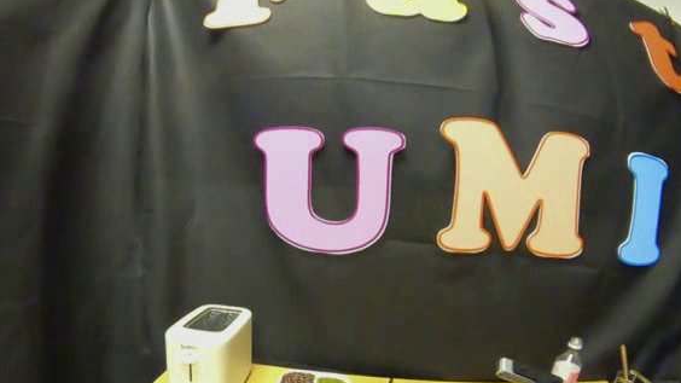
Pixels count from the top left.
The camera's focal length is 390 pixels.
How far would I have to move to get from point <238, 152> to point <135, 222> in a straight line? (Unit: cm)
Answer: 31.7
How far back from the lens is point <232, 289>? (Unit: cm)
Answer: 79.9
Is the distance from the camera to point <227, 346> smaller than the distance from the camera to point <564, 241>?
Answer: yes
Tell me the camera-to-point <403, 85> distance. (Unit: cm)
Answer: 81.5
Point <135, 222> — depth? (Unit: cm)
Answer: 83.1
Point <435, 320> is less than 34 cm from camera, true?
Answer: no
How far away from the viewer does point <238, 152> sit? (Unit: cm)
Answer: 83.2
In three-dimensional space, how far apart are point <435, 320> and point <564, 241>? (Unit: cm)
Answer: 35.9
